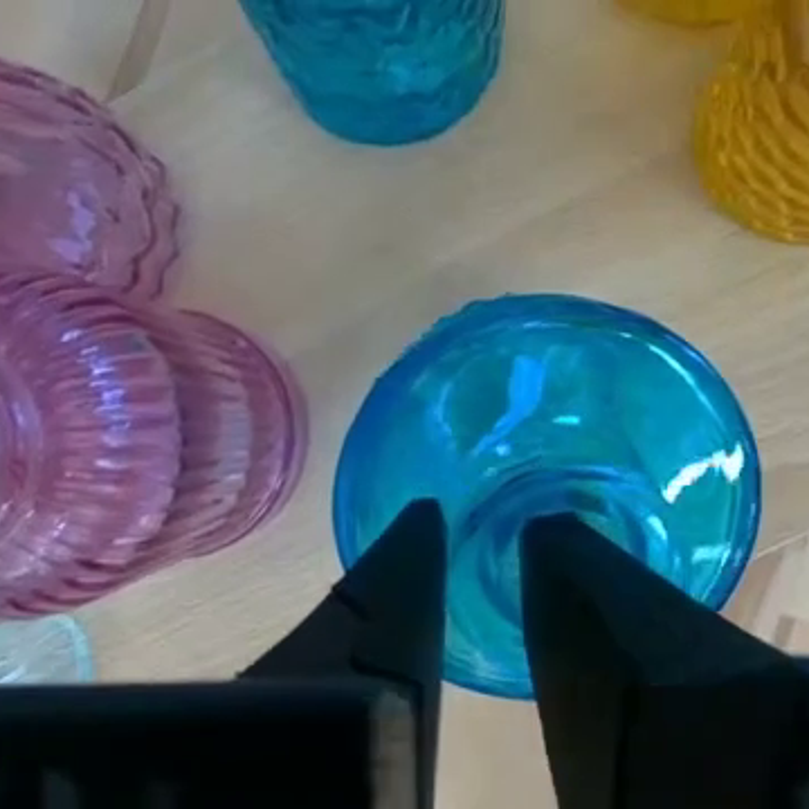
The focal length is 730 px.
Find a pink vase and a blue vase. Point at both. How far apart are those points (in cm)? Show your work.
Pink vase: at (5, 450), depth: about 10.9 cm
Blue vase: at (385, 59), depth: about 15.8 cm
Difference in the image plane: about 9.9 cm
Depth difference = 15.8 - 10.9 = 4.9 cm
Total distance = sqrt(difference in the image plane^2 + depth difference^2) = sqrt(9.9^2 + 4.9^2) = 11.0 cm
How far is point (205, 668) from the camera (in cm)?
20.7
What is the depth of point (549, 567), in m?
0.083
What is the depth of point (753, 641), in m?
0.065
